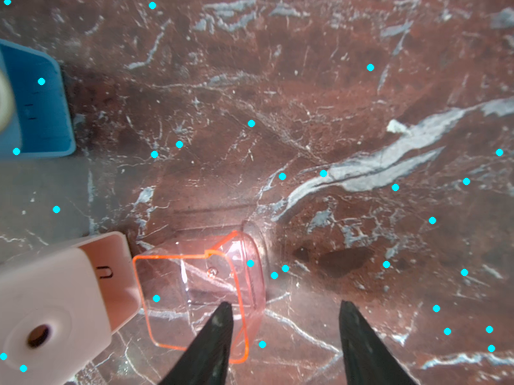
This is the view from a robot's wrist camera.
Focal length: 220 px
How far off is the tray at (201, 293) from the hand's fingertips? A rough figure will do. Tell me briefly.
0.08 metres away.
